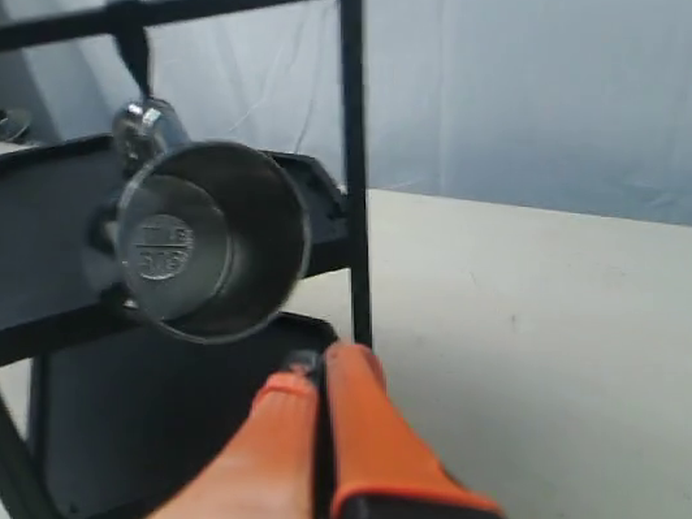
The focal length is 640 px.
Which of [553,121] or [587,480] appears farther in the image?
[553,121]

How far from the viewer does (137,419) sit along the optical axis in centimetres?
49.1

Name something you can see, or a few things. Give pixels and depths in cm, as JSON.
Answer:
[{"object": "mug", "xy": [203, 236], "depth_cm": 32.3}]

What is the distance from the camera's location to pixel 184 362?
0.536m

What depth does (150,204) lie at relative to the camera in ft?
0.992

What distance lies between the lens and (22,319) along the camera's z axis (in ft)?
1.060

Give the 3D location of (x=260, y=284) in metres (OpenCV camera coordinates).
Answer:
(-0.040, 0.012, 0.300)

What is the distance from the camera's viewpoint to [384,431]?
0.087 metres

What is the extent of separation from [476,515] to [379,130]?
770mm

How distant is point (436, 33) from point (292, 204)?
1.671 ft

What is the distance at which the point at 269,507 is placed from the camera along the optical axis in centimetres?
6.9

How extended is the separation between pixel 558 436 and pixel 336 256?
0.214 m

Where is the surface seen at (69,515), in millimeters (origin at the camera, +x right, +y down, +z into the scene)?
(-178, 164, 421)

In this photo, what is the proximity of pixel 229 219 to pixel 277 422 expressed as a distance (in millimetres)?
238

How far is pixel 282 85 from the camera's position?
831 mm

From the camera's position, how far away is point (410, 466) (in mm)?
79

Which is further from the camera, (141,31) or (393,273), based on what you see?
(393,273)

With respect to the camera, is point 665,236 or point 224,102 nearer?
point 665,236
